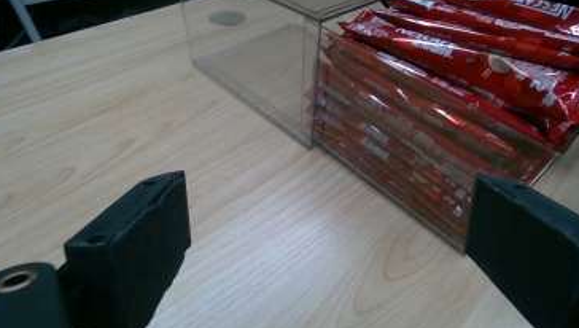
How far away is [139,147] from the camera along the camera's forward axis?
288 millimetres

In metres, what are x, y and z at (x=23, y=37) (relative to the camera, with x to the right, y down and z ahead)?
(-1.158, -0.550, 1.517)

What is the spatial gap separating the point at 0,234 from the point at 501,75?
318mm

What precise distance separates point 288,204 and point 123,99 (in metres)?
0.20

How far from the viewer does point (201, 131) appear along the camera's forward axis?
0.998 feet

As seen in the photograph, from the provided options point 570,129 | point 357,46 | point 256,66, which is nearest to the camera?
point 570,129

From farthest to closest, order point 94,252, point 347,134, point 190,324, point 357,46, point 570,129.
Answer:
point 347,134, point 357,46, point 190,324, point 570,129, point 94,252

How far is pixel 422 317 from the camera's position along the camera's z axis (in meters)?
0.19

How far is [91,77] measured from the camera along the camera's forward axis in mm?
360

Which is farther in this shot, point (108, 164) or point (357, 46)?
point (108, 164)

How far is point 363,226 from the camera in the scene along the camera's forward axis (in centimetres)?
23.7

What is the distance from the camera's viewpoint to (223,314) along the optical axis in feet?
0.64

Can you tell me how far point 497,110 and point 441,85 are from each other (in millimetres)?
32

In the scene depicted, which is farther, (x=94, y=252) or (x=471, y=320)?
(x=471, y=320)

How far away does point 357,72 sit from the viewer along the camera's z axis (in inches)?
8.89

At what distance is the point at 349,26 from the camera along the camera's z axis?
22.4 cm

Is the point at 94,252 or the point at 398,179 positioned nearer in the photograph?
the point at 94,252

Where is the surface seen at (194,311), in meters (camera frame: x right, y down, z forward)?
(-0.054, 0.084, 0.195)

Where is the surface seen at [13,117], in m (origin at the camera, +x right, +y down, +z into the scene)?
(-0.247, -0.042, 0.312)

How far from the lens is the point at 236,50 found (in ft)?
0.99

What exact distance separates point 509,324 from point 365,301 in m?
0.08

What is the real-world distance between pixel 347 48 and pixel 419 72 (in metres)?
0.05

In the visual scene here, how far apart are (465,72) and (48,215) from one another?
0.921ft
